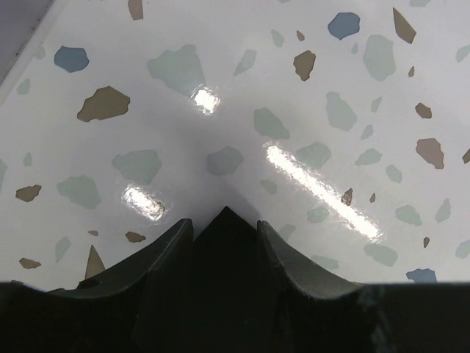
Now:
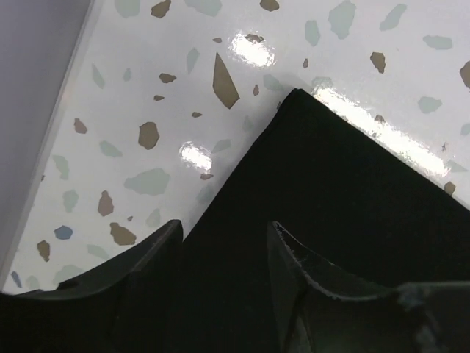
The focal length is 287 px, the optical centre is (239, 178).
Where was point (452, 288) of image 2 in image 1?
on the gripper
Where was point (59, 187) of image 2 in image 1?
out of view
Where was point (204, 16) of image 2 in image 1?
[80, 207]
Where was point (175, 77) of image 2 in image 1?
[39, 264]
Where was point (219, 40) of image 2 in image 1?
[96, 234]
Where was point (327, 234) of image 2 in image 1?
out of view
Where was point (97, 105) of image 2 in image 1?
out of view
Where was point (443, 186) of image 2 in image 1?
out of view
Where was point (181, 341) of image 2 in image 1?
out of view
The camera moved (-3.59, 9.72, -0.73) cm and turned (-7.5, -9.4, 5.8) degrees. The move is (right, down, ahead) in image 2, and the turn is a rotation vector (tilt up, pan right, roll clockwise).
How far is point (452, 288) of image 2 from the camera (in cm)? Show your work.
In image 1: it moves with the camera, so can't triangulate
Depth by eye ≈ 3.4 cm
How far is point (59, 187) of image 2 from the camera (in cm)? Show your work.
In image 1: out of view, so can't triangulate
Depth by eye ≈ 21.0 cm
